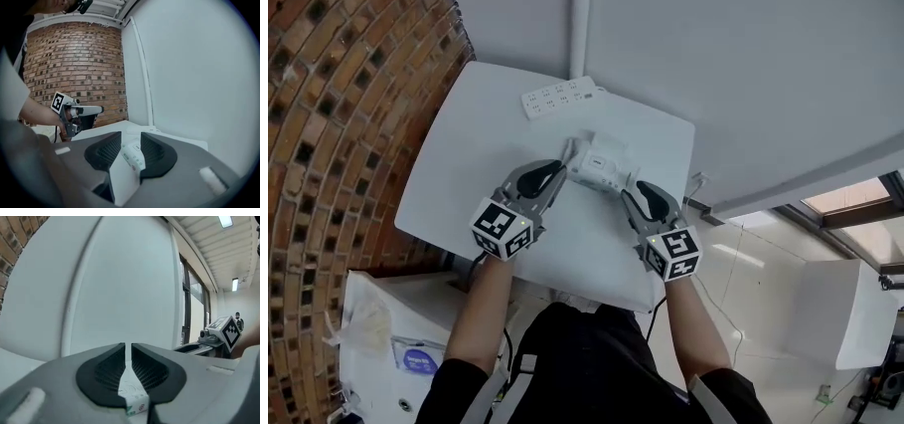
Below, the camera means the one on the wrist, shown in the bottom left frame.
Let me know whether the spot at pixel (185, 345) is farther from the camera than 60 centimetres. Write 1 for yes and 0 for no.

0

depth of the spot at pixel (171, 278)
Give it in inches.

roughly 31.4 inches

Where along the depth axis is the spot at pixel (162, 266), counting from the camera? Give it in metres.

roughly 0.709 metres

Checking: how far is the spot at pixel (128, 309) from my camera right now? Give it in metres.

roughly 0.544 metres

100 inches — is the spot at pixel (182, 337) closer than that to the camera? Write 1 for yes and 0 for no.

1

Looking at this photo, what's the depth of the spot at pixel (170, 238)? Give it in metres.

roughly 0.838 metres

